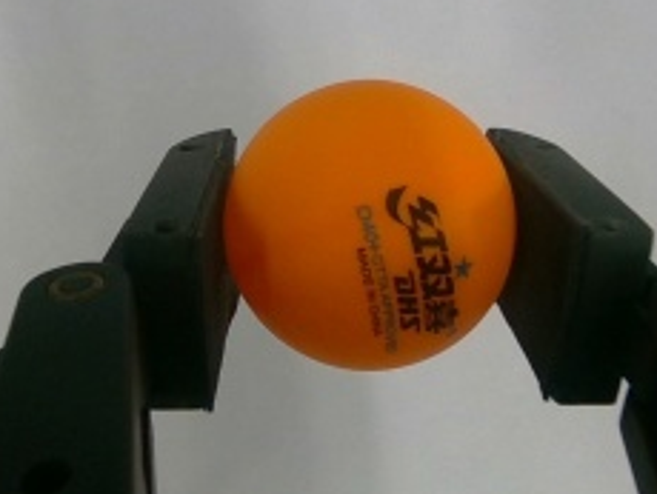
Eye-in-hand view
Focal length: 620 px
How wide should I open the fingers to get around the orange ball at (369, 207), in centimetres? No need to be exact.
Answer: A grasp on the orange ball at (369, 207) requires a jaw opening of about 4 centimetres.
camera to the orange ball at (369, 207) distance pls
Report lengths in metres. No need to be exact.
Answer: The camera is separated from the orange ball at (369, 207) by 0.08 metres.
